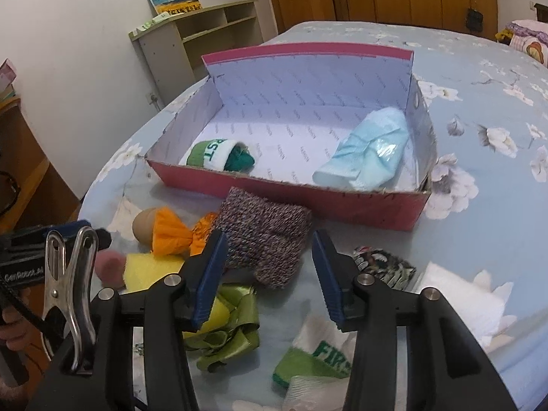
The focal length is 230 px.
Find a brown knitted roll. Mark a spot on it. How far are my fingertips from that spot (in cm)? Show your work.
Where the fingertips would meet: pixel (272, 240), depth ~ 12.9 cm
Brown knitted roll: pixel (266, 235), depth ~ 14.7 cm
Forward = object depth - fingertip depth = 14.7 - 12.9 = 1.8 cm
Right of the fingertips ~ -0.4 cm
Down from the fingertips ~ 0.2 cm
Distance = sqrt(forward**2 + right**2 + down**2) = sqrt(1.8**2 + (-0.4)**2 + 0.2**2) = 1.9 cm
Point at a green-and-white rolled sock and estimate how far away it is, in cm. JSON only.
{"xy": [217, 155], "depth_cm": 21.9}
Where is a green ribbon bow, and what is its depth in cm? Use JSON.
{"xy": [229, 333], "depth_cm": 11.8}
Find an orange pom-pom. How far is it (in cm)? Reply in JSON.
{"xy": [174, 231], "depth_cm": 16.5}
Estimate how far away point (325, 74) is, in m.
0.256
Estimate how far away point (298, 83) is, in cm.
28.2
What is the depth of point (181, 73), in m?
1.265
